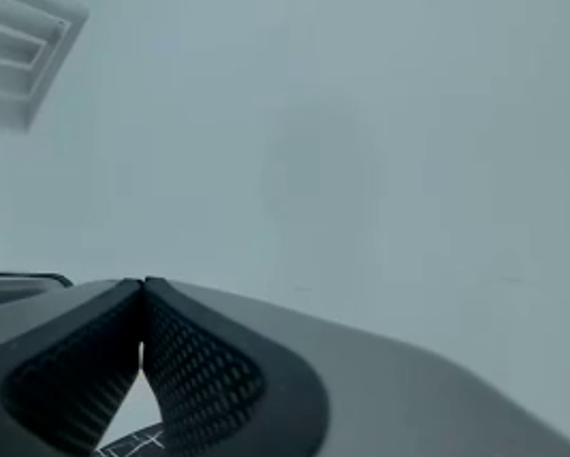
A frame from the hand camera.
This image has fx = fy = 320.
the surface at column 272, row 50 camera range (m):
0.751
the surface at column 105, row 238 z distance from camera (m):
1.010
the surface at column 372, row 314 depth from viewpoint (m):
0.776
range to the surface at column 387, row 223 (m):
0.742
Euclidean the surface at column 323, row 5–the surface at column 421, row 54 (m):
0.259
